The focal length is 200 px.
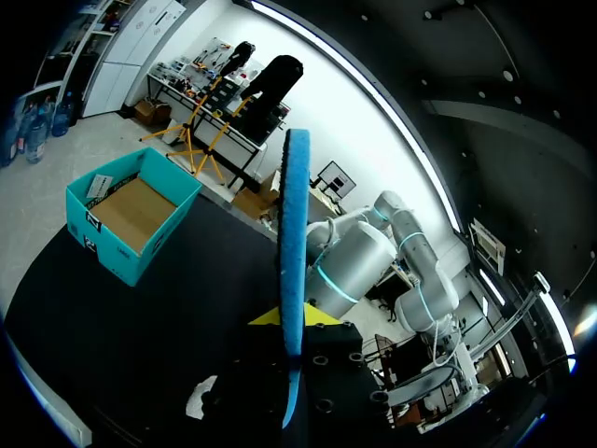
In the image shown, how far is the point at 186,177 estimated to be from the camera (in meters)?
0.619

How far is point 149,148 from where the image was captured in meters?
0.537

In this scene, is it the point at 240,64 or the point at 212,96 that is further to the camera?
the point at 212,96

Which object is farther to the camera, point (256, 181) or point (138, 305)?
point (256, 181)

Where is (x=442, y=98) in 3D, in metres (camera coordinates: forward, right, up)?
(1.540, 1.834, 1.638)

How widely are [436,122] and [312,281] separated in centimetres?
342.6

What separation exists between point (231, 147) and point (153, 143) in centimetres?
130.3

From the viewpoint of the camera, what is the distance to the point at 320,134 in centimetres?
282.9

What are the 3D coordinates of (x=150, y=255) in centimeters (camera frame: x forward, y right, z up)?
(41.9, -39.1, -7.1)

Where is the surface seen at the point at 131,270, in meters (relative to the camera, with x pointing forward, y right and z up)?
(0.327, -0.381, -0.095)

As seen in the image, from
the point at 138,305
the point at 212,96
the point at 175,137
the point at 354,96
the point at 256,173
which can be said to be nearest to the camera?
the point at 138,305

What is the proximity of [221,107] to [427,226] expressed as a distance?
459.2 centimetres

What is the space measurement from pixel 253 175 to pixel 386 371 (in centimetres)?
319.9

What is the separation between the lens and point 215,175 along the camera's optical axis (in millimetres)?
2622

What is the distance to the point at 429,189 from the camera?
130.25 inches

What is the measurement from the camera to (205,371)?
362mm

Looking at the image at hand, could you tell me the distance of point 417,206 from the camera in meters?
3.524

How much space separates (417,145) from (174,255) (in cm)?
331.9

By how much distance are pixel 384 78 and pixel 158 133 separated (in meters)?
3.231

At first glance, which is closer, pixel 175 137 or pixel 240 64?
pixel 240 64

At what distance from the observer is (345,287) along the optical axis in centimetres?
29.5

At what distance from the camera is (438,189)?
9.806 ft

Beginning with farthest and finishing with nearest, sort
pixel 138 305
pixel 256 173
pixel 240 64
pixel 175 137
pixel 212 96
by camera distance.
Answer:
1. pixel 256 173
2. pixel 175 137
3. pixel 212 96
4. pixel 240 64
5. pixel 138 305
